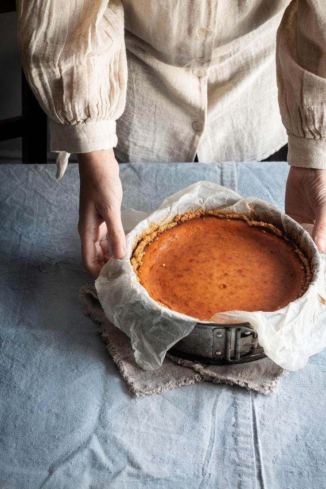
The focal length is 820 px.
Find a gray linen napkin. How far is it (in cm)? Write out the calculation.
Pixel: (174, 365)
Opposite edges: (85, 312), (274, 391)
Apparent span = √((274 - 85)² + (391 - 312)²) = 205 px
True span ≈ 24.3 cm
Depth = focal length · true span / apparent span = 820 · 24.3 / 205 = 97.2 cm
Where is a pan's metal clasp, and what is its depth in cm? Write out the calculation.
Pixel: (234, 342)
Opposite edges: (212, 347), (257, 336)
Apparent span = √((257 - 212)² + (347 - 336)²) = 46 px
True span ≈ 5.3 cm
Depth = focal length · true span / apparent span = 820 · 5.3 / 46 = 94.5 cm
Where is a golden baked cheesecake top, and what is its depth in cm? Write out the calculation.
Pixel: (220, 265)
Opposite edges: (131, 259), (310, 271)
Apparent span = √((310 - 131)² + (271 - 259)²) = 179 px
True span ≈ 23.0 cm
Depth = focal length · true span / apparent span = 820 · 23.0 / 179 = 105.4 cm
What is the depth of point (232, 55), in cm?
129.1
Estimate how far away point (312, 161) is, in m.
1.109
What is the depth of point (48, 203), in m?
1.252
